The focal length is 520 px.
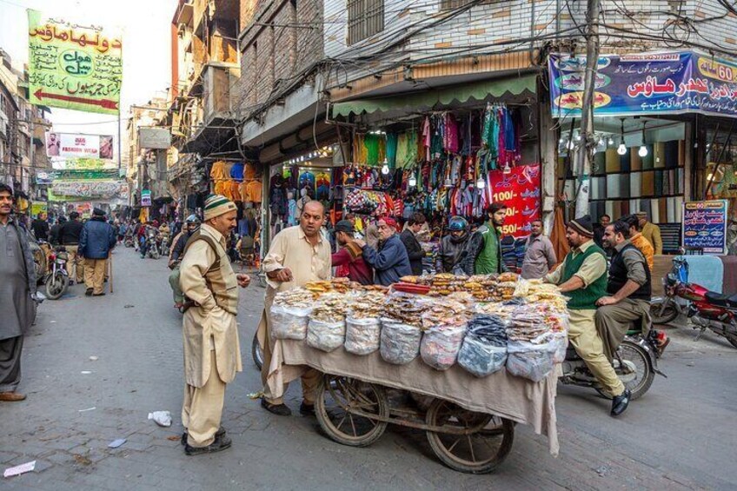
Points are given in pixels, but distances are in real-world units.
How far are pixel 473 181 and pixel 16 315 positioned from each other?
23.4ft

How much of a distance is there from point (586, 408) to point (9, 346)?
18.2 feet

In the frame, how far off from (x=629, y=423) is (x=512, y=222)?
4.96 m

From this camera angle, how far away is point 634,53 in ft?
27.3

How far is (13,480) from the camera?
3.39 meters

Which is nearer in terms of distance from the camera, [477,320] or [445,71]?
[477,320]

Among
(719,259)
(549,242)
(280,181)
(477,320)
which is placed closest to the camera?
(477,320)

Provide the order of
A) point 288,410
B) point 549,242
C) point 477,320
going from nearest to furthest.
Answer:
point 477,320
point 288,410
point 549,242

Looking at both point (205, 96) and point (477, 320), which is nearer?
point (477, 320)

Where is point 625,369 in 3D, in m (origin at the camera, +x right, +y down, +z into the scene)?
(2.57, 1.24, 5.21)

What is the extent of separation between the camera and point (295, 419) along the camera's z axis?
4457 millimetres

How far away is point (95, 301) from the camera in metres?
11.0

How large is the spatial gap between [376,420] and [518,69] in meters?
6.74

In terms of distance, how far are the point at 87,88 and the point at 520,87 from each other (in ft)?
38.5

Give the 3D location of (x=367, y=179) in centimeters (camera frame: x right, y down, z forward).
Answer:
(-3, -136, 1072)

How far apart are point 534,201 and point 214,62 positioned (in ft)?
52.3

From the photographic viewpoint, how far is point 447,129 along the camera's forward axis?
9.41 meters

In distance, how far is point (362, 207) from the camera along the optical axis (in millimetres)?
10430

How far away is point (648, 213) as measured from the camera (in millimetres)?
9883

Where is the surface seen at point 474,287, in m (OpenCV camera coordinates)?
(0.94, 0.37, 4.58)

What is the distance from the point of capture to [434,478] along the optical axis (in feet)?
11.4

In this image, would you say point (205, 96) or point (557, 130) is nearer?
point (557, 130)

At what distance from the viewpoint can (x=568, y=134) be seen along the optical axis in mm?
9164
